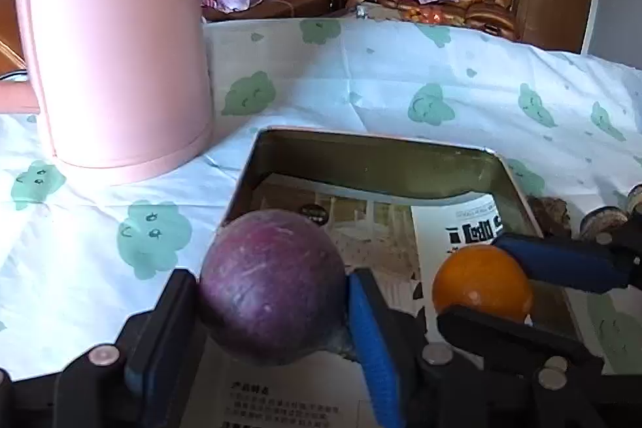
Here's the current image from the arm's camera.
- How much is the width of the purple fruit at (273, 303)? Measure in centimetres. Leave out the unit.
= 4.1
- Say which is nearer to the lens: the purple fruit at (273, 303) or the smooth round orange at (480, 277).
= purple fruit
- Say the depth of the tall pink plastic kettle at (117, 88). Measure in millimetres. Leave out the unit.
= 238
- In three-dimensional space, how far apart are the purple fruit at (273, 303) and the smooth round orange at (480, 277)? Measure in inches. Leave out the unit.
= 3.0
